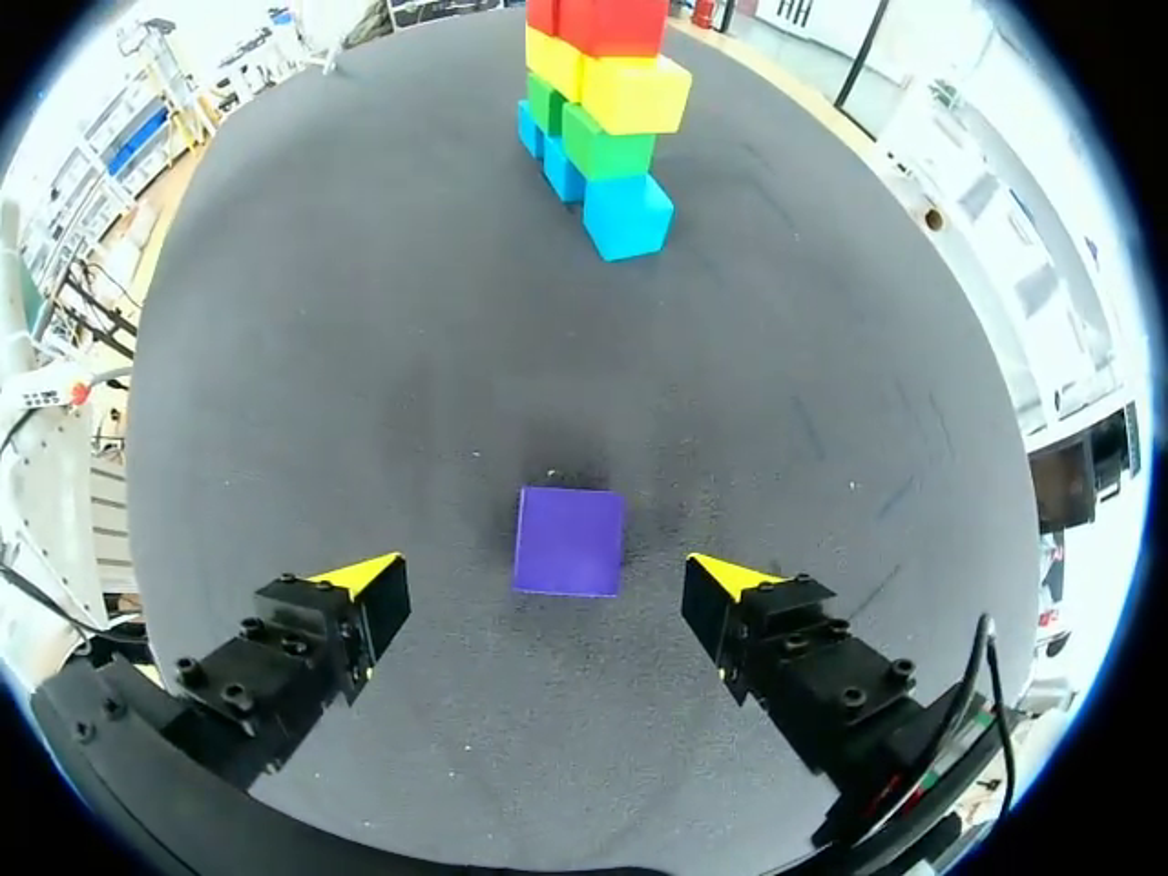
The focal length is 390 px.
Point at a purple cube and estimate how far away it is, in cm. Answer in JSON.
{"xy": [568, 541], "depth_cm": 10.2}
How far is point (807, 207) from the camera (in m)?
0.188
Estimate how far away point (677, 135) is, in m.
0.203
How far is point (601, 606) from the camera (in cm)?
12.5
